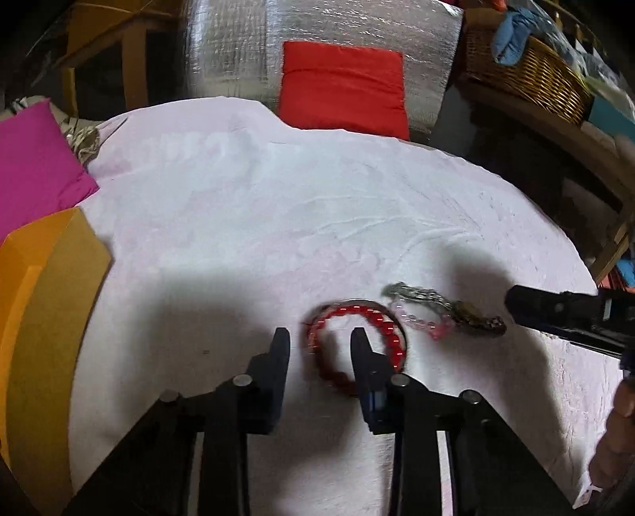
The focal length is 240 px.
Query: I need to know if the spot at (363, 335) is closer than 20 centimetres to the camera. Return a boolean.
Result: True
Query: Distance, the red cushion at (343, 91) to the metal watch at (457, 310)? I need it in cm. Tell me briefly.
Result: About 68.1 centimetres.
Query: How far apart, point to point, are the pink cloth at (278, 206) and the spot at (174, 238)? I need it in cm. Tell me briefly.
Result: About 10.8 centimetres apart.
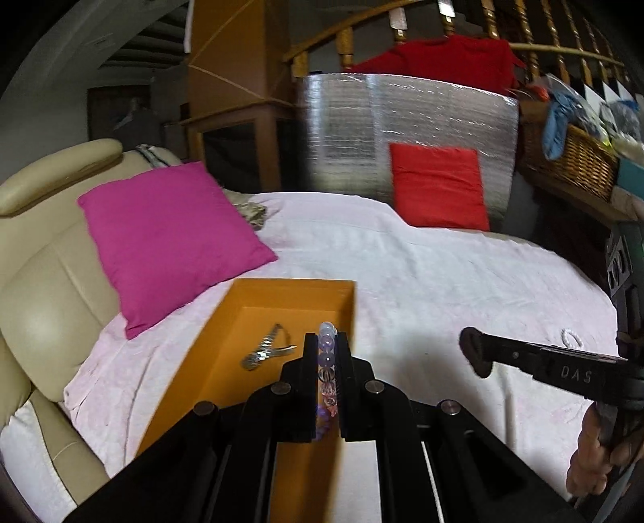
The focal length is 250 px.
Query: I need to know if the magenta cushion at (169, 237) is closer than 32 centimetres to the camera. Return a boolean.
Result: False
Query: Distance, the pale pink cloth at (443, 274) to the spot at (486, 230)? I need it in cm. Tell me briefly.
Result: About 54.7 centimetres.
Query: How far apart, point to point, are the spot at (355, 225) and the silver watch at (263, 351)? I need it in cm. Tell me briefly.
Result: About 45.6 centimetres apart.
